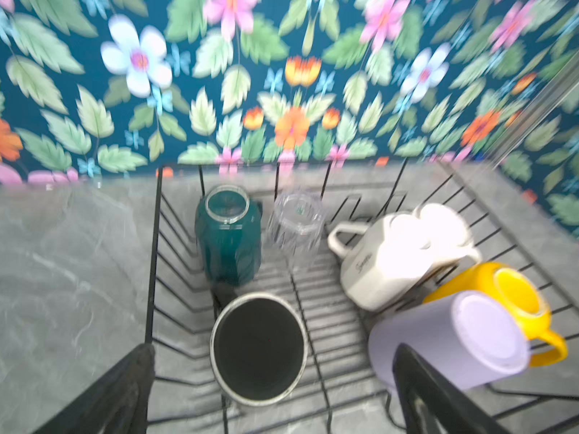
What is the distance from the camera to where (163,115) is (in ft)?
1.305

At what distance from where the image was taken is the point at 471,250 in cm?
33.7

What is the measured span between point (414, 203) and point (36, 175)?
0.722m

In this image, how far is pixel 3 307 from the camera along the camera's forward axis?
10.74 inches

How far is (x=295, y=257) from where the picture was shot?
32.5 centimetres

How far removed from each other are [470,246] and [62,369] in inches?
19.94

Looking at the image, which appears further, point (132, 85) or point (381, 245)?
point (132, 85)

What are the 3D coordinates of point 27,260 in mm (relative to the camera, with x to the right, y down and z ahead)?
(-362, 56, 311)

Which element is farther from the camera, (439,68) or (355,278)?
(439,68)

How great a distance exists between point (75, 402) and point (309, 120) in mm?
490

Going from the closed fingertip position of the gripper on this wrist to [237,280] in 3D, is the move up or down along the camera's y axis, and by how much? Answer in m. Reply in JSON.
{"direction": "down", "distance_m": 0.025}

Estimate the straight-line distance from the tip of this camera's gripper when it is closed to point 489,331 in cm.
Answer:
19.9

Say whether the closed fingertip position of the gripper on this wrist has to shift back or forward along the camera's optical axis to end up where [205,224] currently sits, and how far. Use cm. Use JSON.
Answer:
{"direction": "forward", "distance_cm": 15.1}

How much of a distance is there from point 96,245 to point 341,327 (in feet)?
1.228

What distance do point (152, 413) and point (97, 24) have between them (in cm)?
44.0

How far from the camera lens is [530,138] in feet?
2.132

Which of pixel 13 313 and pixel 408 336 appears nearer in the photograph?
pixel 408 336

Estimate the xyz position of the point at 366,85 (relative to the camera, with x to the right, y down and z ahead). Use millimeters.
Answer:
(143, -231, 467)

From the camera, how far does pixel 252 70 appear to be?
39.1 centimetres

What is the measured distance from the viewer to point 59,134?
0.369 metres

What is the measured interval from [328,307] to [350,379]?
3.36 inches

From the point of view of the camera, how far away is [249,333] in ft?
0.660

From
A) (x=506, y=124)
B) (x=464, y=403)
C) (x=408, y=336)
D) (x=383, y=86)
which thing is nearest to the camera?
(x=464, y=403)

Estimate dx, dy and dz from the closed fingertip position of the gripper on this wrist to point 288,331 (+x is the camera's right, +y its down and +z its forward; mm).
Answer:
(5, 40, 114)

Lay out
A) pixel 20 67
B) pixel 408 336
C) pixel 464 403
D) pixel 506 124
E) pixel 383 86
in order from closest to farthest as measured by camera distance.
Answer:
pixel 464 403
pixel 408 336
pixel 20 67
pixel 383 86
pixel 506 124

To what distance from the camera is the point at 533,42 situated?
1.638ft

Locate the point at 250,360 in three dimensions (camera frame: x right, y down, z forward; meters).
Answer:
(-0.031, 0.107, 0.189)
